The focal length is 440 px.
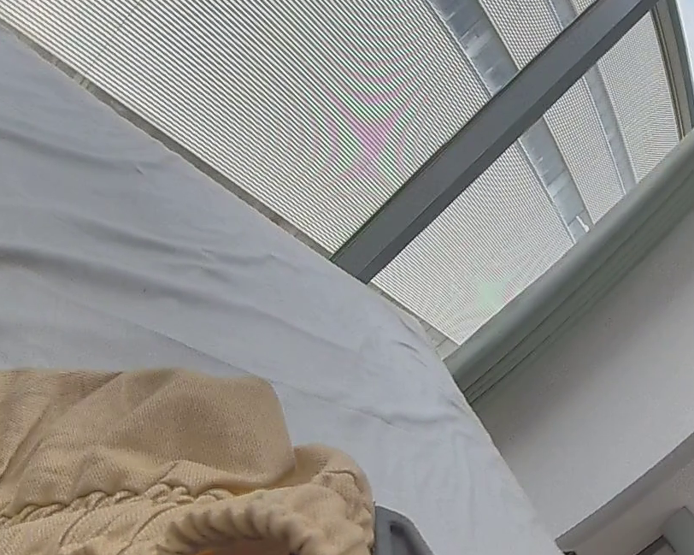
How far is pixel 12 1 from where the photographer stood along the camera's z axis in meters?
0.771

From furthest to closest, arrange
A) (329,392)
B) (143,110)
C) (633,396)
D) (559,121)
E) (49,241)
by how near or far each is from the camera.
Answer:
(633,396), (559,121), (143,110), (329,392), (49,241)

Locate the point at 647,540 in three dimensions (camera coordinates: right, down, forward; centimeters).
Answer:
(160.9, 140.6, 185.2)

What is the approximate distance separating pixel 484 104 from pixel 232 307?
3.940 ft

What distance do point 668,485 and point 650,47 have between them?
2169mm

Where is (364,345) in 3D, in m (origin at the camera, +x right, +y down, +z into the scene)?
(0.042, 0.162, 1.054)

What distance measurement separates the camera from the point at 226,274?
0.766 meters

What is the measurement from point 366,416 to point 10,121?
74.6 cm

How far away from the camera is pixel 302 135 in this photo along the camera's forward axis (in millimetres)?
1293

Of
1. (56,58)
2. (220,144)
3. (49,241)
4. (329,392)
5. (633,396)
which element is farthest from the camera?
(633,396)

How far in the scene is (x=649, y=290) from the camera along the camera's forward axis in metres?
1.865

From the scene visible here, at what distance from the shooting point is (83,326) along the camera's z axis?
41.0 cm

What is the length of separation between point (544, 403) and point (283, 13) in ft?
6.333

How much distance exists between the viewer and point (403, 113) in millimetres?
1370

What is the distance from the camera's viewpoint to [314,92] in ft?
4.021

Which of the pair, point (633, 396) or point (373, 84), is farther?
point (633, 396)

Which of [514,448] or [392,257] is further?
[514,448]

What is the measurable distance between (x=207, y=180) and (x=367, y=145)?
565 mm

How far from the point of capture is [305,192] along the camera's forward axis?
141.6 centimetres

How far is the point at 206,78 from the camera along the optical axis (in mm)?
1086

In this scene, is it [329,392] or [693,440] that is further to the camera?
[693,440]

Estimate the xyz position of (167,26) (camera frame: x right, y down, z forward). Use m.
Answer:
(-0.448, -0.626, 0.967)

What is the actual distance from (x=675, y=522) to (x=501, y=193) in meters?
1.654
